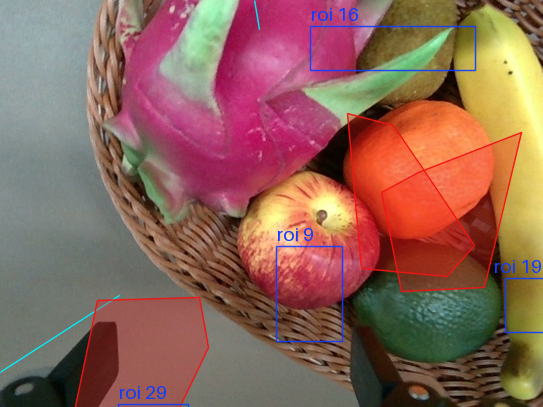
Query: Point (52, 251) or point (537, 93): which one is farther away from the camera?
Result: point (52, 251)
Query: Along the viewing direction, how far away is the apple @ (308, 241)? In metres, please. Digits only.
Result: 0.186
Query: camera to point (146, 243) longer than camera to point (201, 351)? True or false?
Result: False
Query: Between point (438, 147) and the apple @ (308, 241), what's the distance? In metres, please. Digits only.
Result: 0.075
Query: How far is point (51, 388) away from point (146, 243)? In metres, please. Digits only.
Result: 0.105
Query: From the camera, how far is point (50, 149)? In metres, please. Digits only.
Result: 0.264
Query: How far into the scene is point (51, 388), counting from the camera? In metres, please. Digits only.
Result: 0.108
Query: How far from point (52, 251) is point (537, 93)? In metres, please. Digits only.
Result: 0.311
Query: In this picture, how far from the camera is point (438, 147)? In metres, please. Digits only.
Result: 0.188
